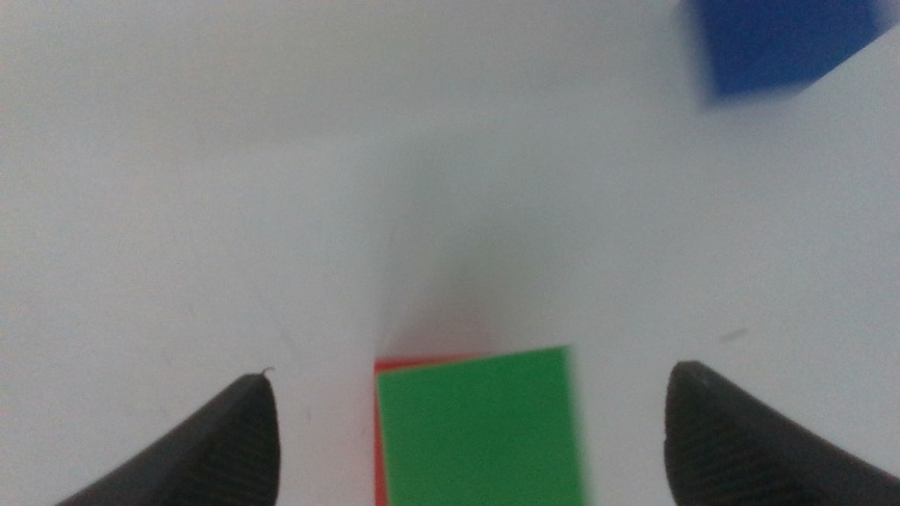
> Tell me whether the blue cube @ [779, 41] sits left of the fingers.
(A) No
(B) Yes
(A) No
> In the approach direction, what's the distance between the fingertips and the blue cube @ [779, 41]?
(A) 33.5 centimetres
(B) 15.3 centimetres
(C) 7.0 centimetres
(B) 15.3 centimetres
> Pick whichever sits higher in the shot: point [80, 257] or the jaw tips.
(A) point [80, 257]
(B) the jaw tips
(A) point [80, 257]
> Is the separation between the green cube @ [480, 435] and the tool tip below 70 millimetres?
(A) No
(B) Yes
(B) Yes
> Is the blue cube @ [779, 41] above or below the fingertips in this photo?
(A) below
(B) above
(B) above
